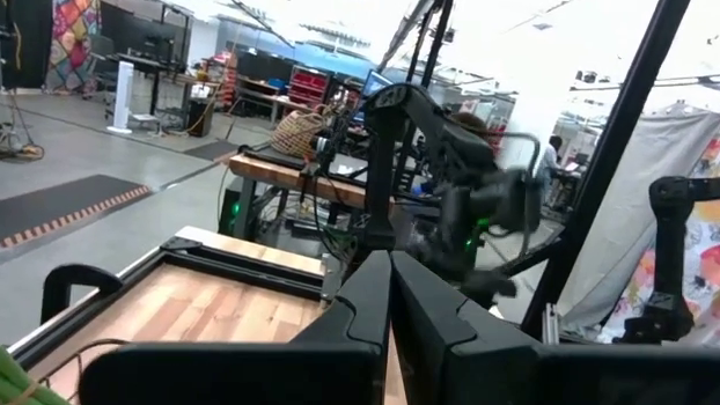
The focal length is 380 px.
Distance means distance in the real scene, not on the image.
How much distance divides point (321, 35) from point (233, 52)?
49.68 inches

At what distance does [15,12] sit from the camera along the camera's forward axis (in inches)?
137.89

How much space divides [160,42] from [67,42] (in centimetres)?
114.0

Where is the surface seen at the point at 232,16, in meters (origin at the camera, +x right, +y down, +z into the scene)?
(-1.768, -2.569, 5.168)

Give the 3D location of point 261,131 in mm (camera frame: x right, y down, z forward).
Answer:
(-1432, -1030, 5439)

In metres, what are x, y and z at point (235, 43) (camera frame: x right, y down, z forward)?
(-1.742, -2.229, 5.242)

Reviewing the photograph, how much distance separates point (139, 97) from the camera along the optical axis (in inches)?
206.07

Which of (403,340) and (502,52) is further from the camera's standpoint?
(502,52)

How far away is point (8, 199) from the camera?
250.4cm

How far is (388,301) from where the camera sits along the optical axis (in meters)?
0.08

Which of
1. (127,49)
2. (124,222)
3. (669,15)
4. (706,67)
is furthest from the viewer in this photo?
(127,49)

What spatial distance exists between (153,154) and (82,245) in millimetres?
2425

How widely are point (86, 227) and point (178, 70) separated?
348.3 cm

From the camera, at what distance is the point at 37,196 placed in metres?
2.66

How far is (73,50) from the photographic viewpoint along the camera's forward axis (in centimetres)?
493.6

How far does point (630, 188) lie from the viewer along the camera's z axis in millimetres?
2657

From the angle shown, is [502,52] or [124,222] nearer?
[124,222]

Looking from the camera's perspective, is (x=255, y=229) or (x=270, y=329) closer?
(x=270, y=329)

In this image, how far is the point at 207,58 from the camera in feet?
17.25

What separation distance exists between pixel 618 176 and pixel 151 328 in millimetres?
3185

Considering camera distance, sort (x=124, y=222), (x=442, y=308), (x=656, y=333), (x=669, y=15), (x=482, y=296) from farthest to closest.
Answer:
(x=124, y=222) → (x=656, y=333) → (x=669, y=15) → (x=482, y=296) → (x=442, y=308)

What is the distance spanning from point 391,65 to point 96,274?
492.8cm

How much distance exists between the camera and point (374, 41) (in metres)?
5.09
